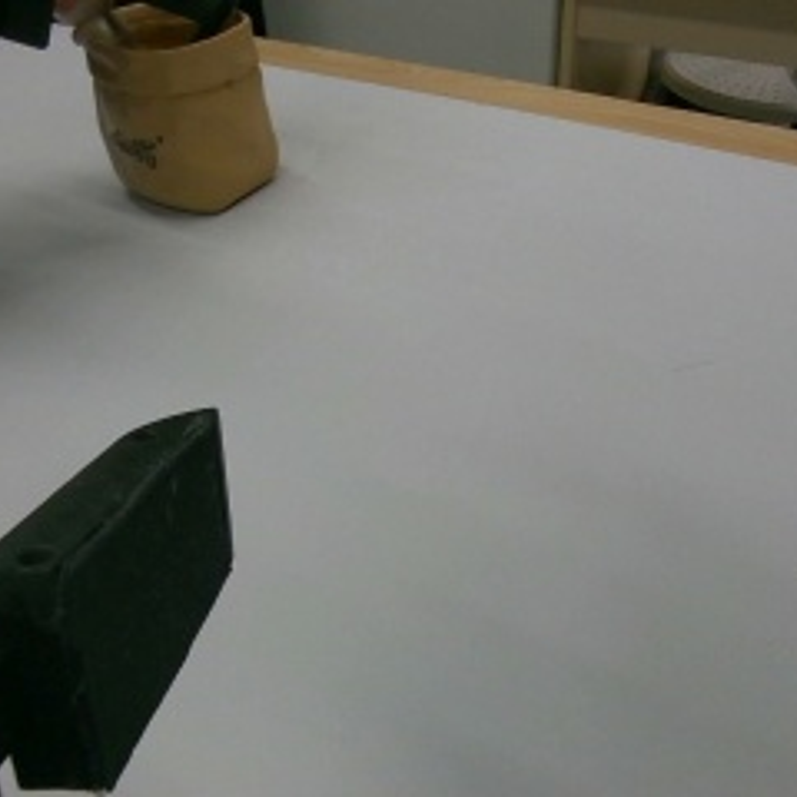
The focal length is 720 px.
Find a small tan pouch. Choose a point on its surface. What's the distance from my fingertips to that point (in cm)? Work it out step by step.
Where the fingertips would meet: at (517, 439), depth ≈ 11.2 cm
Small tan pouch: at (180, 94), depth ≈ 30.8 cm
Ahead = object depth − fingertip depth = 30.8 − 11.2 = 19.6 cm
Right of the fingertips ≈ -12.8 cm
Down from the fingertips ≈ -13.6 cm
Total distance = √(ahead² + right² + down²) = √(19.6² + (-12.8)² + (-13.6)²) = 27.1 cm
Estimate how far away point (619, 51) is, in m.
1.666
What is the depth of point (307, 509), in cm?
21.6
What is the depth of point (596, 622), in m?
0.186
